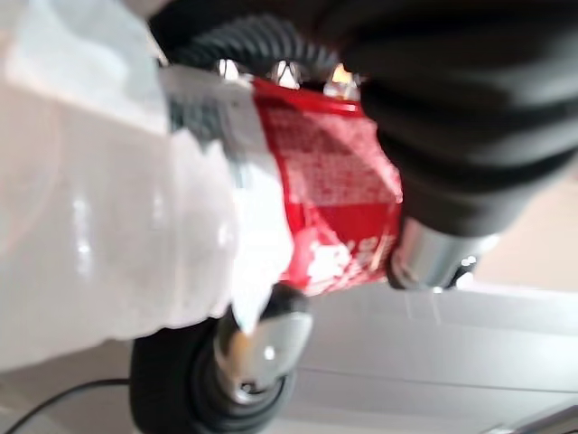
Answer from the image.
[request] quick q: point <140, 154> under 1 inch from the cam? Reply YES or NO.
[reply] NO
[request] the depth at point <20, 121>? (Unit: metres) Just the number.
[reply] 0.060
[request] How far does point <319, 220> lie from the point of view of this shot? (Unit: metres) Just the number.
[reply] 0.098
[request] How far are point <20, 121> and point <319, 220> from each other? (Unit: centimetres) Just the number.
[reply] 8.0
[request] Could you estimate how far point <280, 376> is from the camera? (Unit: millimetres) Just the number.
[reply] 142
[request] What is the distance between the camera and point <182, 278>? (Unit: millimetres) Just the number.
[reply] 80
